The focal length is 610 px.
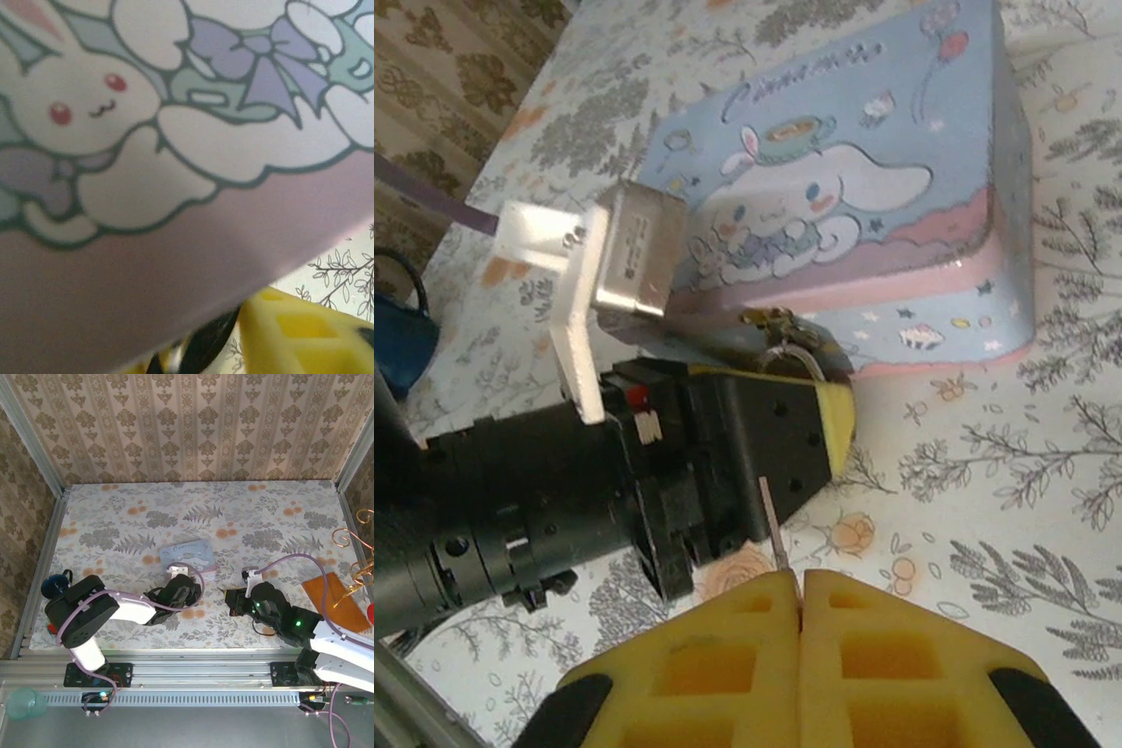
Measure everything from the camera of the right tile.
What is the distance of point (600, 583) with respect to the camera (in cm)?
30.9

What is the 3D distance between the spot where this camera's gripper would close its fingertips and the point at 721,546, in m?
0.117

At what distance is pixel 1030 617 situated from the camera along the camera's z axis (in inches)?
7.55

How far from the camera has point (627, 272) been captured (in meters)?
0.196

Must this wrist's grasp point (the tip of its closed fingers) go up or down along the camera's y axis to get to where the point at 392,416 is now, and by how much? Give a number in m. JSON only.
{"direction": "up", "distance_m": 0.025}

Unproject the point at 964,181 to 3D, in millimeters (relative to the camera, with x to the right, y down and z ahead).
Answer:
(67, -60, 185)

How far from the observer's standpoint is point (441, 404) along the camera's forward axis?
1.591 ft

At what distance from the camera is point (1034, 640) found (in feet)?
0.619

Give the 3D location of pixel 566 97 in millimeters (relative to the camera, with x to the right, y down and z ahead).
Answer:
(-179, -274, 612)

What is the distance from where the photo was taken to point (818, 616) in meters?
0.075

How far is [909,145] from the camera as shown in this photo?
204mm

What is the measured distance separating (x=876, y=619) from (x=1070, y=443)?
0.166m

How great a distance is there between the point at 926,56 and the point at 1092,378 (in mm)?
132

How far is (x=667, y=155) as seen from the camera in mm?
297

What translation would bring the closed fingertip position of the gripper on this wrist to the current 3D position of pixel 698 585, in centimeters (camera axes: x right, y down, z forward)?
(-3.0, 5.9, 18.2)

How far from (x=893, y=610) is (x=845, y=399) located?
0.514 ft

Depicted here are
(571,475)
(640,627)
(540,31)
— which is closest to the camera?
(571,475)

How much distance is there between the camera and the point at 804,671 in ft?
0.209

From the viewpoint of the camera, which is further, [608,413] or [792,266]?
[792,266]

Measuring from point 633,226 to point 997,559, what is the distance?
0.166 m

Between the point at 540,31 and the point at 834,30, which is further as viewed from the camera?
the point at 540,31

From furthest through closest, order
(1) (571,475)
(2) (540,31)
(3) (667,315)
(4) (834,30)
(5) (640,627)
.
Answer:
(2) (540,31) → (4) (834,30) → (5) (640,627) → (3) (667,315) → (1) (571,475)

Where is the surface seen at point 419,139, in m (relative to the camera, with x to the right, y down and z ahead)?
(-0.359, -0.257, 0.688)

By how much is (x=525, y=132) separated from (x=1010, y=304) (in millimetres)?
581

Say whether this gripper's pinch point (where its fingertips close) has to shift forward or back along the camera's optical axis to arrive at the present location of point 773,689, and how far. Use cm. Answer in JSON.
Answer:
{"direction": "back", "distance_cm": 3.1}

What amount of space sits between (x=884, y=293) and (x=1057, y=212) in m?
0.108

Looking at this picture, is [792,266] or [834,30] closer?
[792,266]
